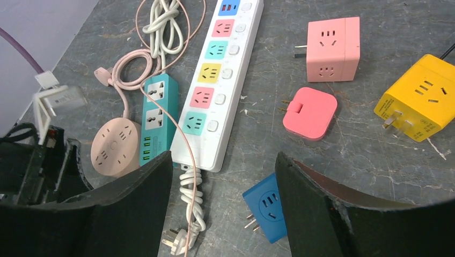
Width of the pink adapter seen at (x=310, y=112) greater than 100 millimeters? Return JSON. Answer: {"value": false}
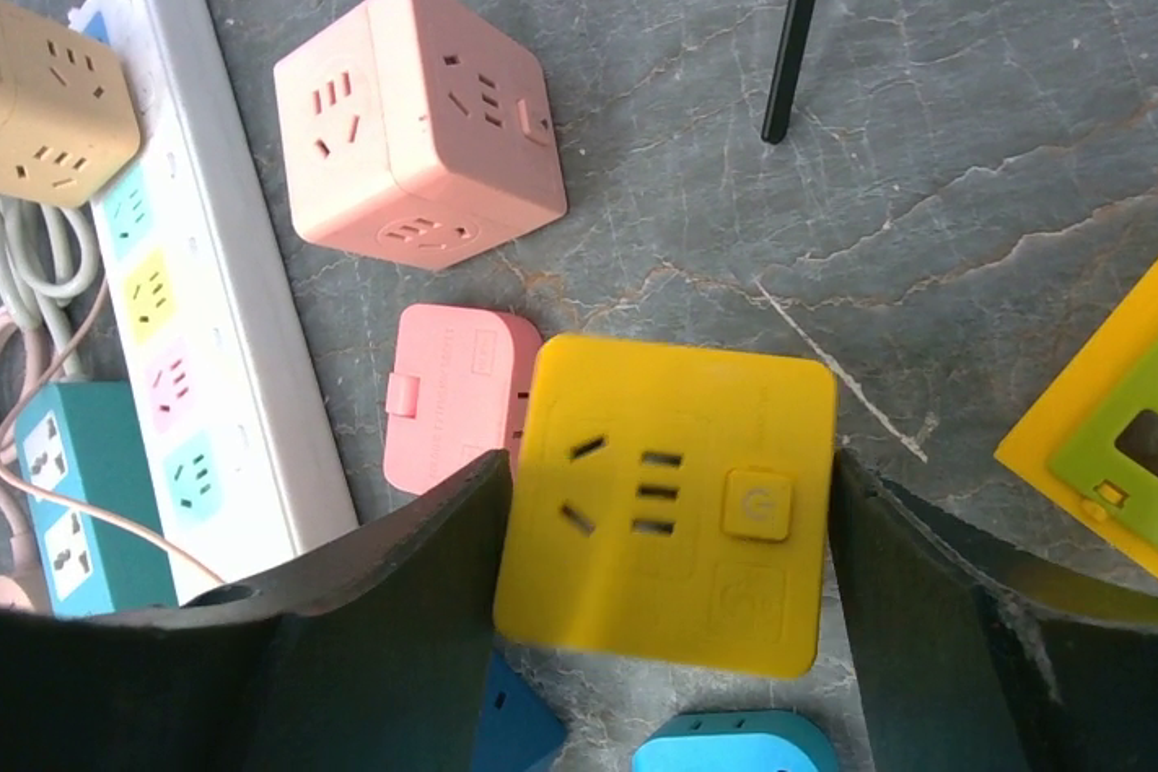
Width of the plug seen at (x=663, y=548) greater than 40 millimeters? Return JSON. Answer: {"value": true}
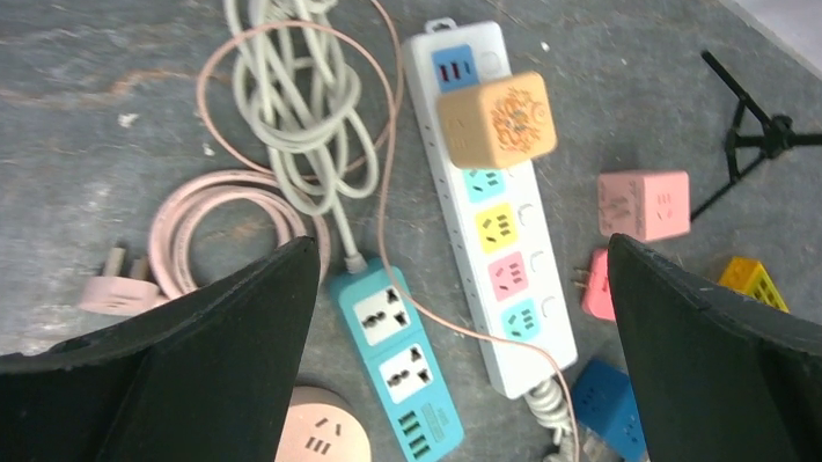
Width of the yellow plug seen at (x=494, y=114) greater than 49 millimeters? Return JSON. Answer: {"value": true}
